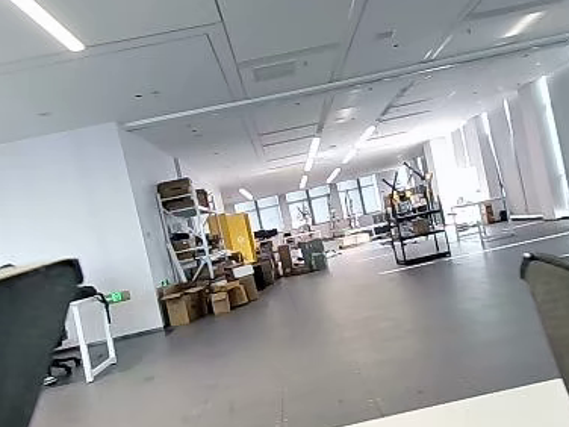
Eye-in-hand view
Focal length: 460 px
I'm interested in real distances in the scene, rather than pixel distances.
Q: How far is the point at column 541, row 279 to the point at column 20, row 296? Answer in a sentence.
A: The distance separating the point at column 541, row 279 and the point at column 20, row 296 is roughly 89 mm.
Q: How far is the point at column 444, row 412 to the point at column 40, row 285? Answer in a sentence.
A: The distance separating the point at column 444, row 412 and the point at column 40, row 285 is roughly 531 mm.
Q: Pick the nearer of the point at column 444, row 412 and the point at column 20, row 296. Answer in a sentence.
A: Comparing how far the point at column 444, row 412 and the point at column 20, row 296 are from the camera, the nearer is the point at column 20, row 296.
Q: Need to know how much deeper the point at column 392, row 426 is than the point at column 541, row 279. Answer in a sentence.
A: The point at column 392, row 426 is more remote from the camera than the point at column 541, row 279 by 429 mm.
